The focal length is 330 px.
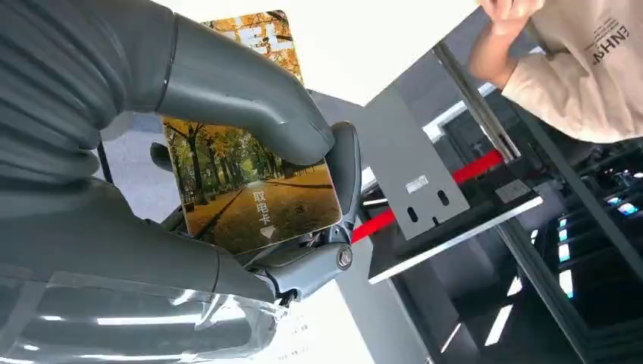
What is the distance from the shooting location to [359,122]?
1146mm

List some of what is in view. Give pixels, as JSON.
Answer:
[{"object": "card", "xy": [255, 192]}]

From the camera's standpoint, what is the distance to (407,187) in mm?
1016

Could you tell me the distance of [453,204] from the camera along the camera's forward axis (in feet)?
3.072
